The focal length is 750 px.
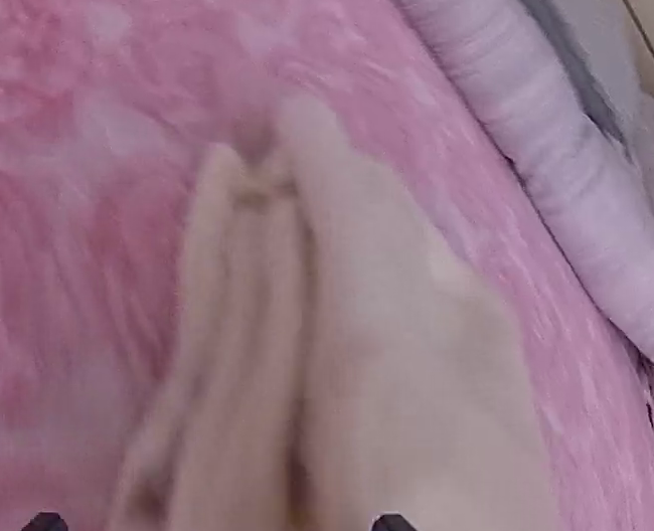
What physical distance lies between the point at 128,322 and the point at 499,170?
604 mm

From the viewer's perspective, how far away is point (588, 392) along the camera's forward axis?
77.4 centimetres

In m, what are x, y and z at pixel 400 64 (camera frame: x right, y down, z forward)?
(0.070, -0.183, 0.668)

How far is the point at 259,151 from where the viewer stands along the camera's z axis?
396 mm

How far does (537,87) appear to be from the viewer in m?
0.769

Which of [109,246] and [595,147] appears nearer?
[109,246]

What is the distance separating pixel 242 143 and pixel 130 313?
153mm

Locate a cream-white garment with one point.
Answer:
(321, 351)

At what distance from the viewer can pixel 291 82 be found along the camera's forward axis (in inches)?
18.44

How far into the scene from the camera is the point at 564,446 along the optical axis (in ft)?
2.135

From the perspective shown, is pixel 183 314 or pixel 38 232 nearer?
pixel 38 232

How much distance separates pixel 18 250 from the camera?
228mm

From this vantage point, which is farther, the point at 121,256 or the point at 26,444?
the point at 121,256

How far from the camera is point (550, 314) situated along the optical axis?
2.483 feet

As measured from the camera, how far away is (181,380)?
258 mm

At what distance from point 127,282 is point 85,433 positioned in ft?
0.221

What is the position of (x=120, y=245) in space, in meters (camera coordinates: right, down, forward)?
(-0.076, -0.008, 0.272)

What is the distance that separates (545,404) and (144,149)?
46.0 centimetres
